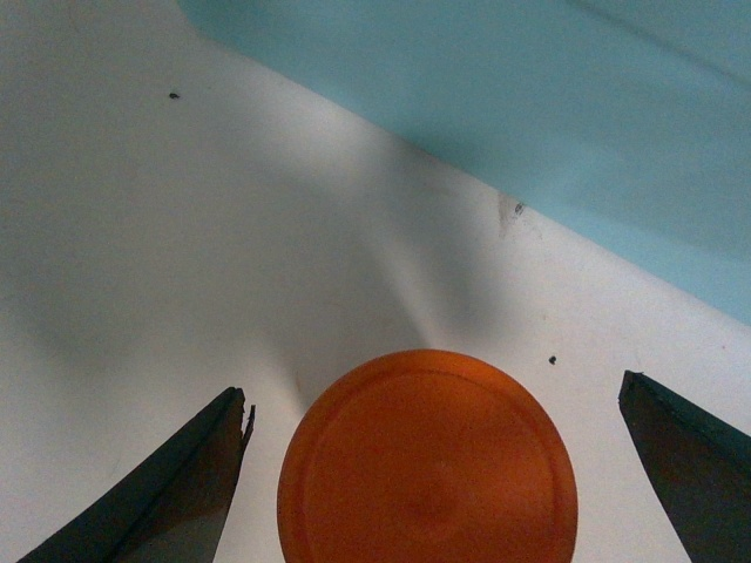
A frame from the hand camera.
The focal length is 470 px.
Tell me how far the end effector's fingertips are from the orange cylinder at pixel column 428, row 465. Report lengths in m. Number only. 0.027
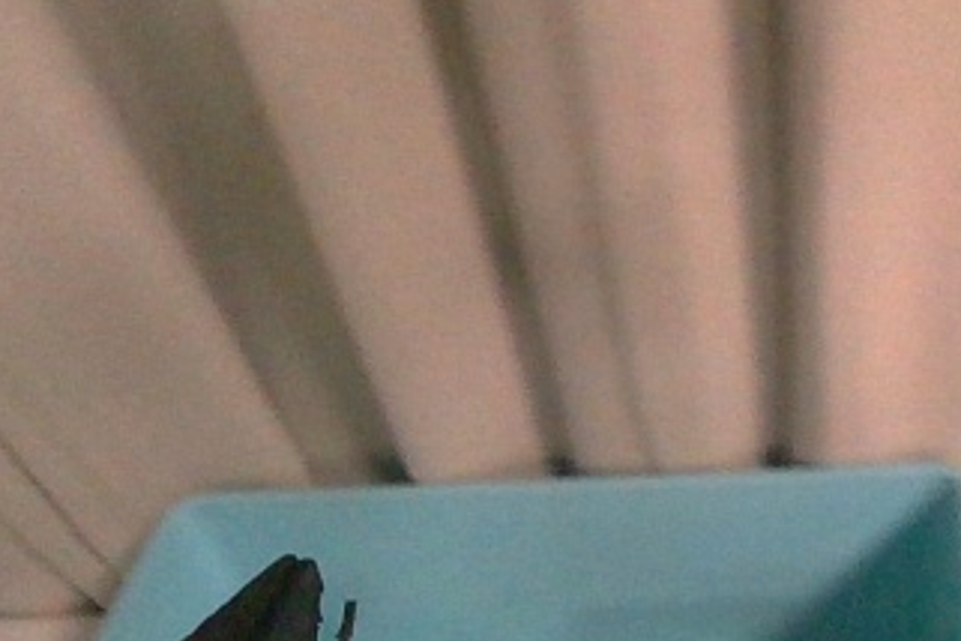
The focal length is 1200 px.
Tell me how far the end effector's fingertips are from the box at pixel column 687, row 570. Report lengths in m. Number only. 0.376
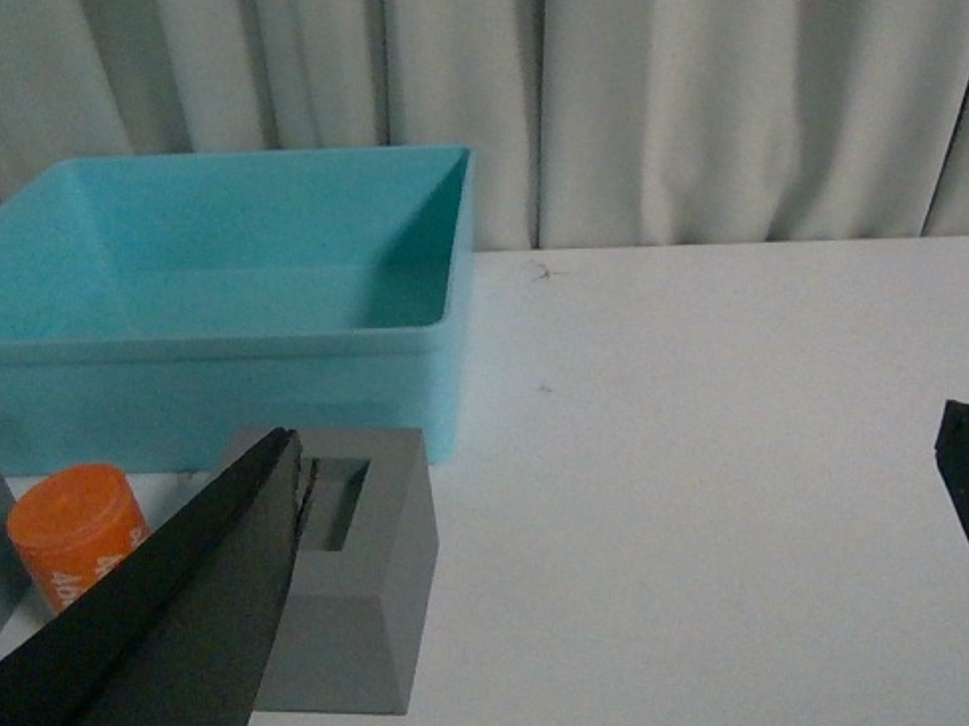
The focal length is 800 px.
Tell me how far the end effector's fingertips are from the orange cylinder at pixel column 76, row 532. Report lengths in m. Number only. 0.301
